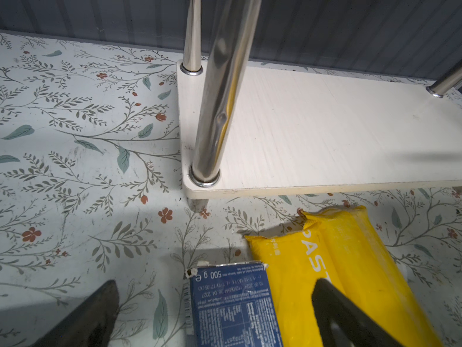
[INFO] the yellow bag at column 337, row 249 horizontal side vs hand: right
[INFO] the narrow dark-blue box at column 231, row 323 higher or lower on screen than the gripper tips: lower
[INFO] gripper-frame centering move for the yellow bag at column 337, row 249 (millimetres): 133 to the right / 75 down
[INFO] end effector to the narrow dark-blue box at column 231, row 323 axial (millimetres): 29
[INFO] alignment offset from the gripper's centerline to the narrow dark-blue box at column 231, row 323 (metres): 0.013 to the right / 0.080 down
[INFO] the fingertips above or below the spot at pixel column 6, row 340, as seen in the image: above
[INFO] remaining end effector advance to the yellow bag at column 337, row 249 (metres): 0.095
